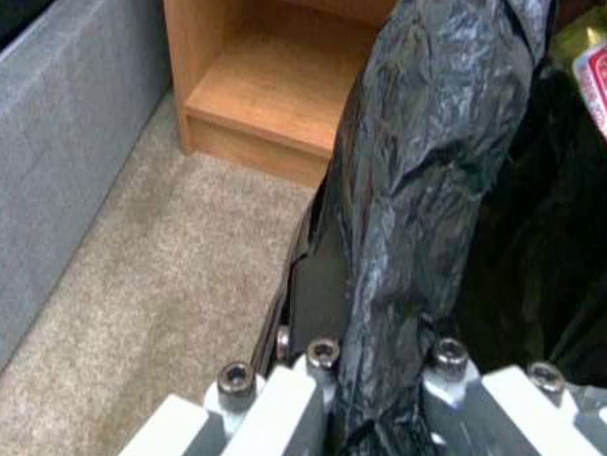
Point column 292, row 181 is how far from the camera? 26.0 inches
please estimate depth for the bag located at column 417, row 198 3.7 inches
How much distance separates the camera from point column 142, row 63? 25.8 inches
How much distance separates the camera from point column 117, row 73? 23.4 inches
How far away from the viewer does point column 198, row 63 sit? 25.4 inches
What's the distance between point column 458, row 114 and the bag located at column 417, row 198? 0.7 inches
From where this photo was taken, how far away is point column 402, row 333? 3.7 inches
